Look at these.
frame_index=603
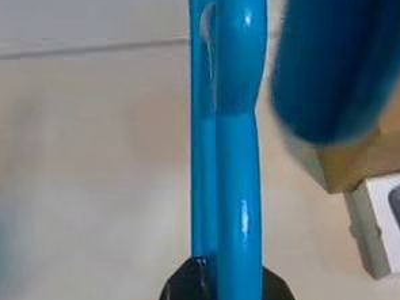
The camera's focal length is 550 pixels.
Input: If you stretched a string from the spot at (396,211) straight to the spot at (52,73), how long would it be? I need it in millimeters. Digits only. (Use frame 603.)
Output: 509
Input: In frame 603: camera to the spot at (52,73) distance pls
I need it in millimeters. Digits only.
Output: 807
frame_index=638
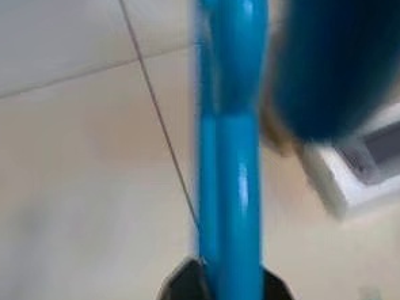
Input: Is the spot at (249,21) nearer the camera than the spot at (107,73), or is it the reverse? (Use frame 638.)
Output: spot at (249,21)
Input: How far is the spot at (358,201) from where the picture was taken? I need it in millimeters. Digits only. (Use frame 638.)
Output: 773
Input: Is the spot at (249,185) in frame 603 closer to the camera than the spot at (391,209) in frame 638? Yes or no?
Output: yes
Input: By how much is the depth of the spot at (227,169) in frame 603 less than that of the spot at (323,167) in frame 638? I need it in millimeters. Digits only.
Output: 703
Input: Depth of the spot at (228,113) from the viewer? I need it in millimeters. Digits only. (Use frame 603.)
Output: 70
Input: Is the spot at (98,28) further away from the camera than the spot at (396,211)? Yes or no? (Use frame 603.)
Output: yes
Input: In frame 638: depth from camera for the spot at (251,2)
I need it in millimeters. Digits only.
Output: 73
